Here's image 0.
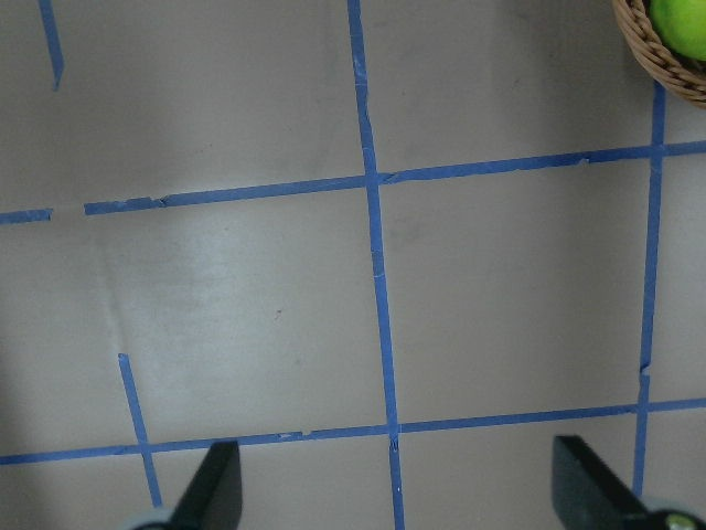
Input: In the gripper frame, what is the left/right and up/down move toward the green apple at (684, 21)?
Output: 20.2 cm to the right; 19.6 cm up
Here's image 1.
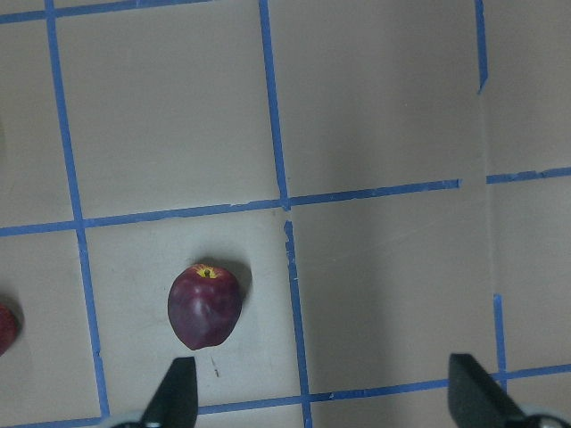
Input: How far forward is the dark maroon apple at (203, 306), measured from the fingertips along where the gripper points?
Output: 25.2 cm
